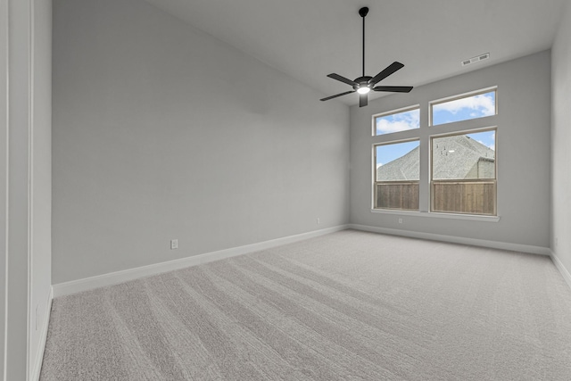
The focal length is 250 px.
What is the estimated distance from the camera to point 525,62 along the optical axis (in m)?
4.05

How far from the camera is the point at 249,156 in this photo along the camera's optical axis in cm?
415

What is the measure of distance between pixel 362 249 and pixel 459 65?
12.1 feet

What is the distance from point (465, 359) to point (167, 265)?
3125 mm

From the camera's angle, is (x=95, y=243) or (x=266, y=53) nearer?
(x=95, y=243)

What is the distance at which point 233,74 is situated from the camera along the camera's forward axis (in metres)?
3.96

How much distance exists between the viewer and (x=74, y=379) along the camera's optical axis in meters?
1.40

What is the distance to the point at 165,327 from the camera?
6.23ft

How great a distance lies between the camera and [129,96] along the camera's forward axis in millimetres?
2906

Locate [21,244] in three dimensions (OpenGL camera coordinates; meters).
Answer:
(-1.17, -0.24, -1.10)

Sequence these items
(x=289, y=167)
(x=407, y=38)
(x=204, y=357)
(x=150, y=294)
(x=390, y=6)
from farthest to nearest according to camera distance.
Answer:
(x=289, y=167), (x=407, y=38), (x=390, y=6), (x=150, y=294), (x=204, y=357)

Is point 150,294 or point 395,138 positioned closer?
point 150,294

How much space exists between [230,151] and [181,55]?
4.70 ft

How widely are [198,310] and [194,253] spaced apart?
4.61 feet

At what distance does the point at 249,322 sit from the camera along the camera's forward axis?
1.98 meters

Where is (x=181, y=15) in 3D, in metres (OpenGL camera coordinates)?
(-1.39, 2.34, -3.30)

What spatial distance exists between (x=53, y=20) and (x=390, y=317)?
4.22 m

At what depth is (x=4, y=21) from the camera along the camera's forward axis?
40.3 inches

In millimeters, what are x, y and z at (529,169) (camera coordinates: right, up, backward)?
(4014, 352, -4055)

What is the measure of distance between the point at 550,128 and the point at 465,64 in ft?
5.39

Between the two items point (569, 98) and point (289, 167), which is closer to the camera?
point (569, 98)

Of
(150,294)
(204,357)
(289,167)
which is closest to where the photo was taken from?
(204,357)

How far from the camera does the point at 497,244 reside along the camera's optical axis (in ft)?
14.3
